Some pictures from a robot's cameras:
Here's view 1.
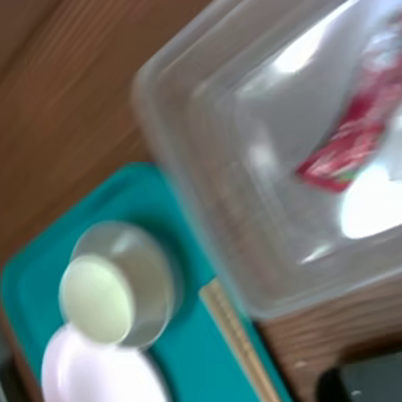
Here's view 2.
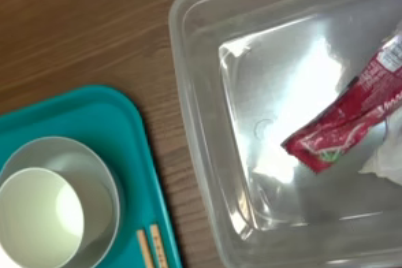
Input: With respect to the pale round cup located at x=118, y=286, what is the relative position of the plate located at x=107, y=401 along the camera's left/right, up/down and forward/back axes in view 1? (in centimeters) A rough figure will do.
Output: left: 4 cm, down: 15 cm, forward: 15 cm
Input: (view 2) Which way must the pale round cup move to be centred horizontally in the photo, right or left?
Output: right
